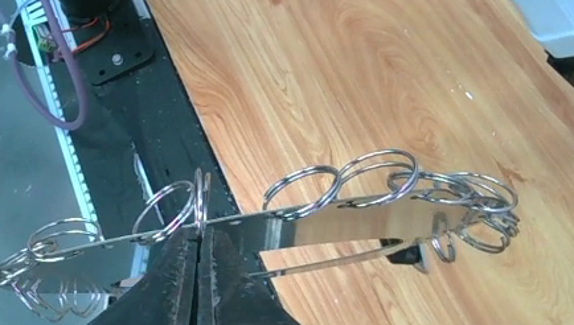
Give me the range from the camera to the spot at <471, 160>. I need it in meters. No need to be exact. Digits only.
0.48

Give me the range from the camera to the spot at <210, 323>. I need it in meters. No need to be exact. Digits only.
0.08

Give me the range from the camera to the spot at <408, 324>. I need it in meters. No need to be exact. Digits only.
0.44

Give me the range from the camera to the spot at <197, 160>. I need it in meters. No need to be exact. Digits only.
0.50

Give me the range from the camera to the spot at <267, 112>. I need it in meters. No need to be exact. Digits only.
0.51

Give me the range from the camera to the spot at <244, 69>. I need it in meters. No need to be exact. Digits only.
0.53

